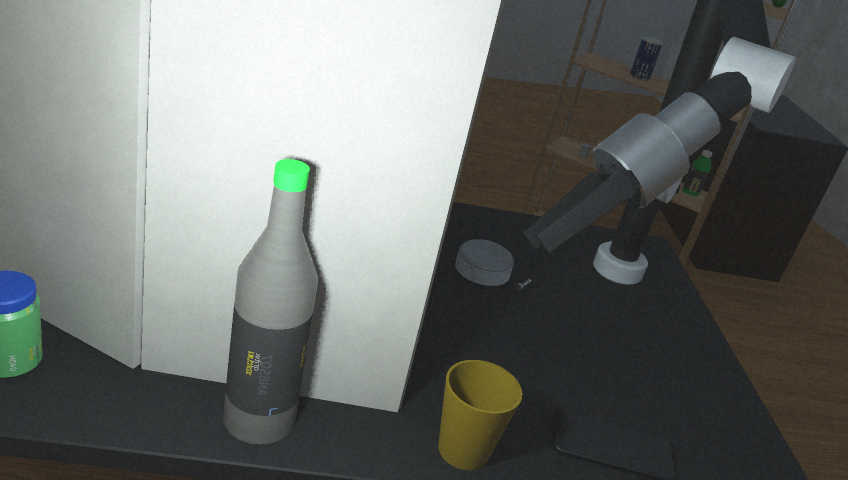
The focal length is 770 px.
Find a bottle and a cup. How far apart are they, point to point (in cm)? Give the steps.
Bottle: at (272, 318), depth ≈ 71.5 cm
Cup: at (469, 424), depth ≈ 78.2 cm
Difference in the image plane ≈ 21.8 cm
Depth difference = 78.2 − 71.5 = 6.7 cm
Distance = √(difference in the image plane² + depth difference²) = √(21.8² + 6.7²) = 22.8 cm
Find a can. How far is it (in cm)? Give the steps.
Position in the image: (484, 263)
Edges: (457, 255), (511, 270)
Size in the image = √((511 − 457)² + (270 − 255)²) = 56 px
True size ≈ 8.2 cm
Distance = focal length × true size ÷ size in the image = 770 × 8.2 ÷ 56 = 112.7 cm
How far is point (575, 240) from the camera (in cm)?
133.0
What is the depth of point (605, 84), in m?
4.416
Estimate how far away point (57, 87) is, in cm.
73.1
